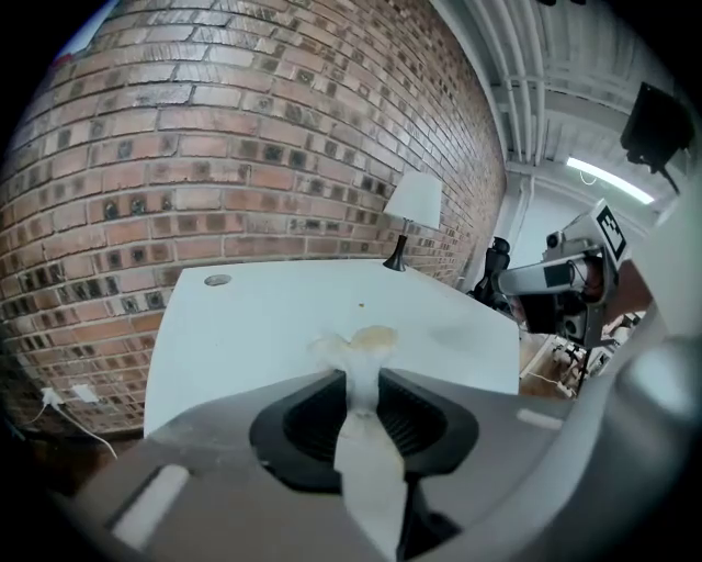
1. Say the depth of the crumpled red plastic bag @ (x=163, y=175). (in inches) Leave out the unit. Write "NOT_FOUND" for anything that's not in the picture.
NOT_FOUND
2. Locate the stained tissue with one point. Write "NOT_FOUND" for anything that's not in the picture.
(x=357, y=352)
3. From the camera's point of view, is pixel (x=422, y=186) more than 9.1 inches away? Reply YES or NO.
YES
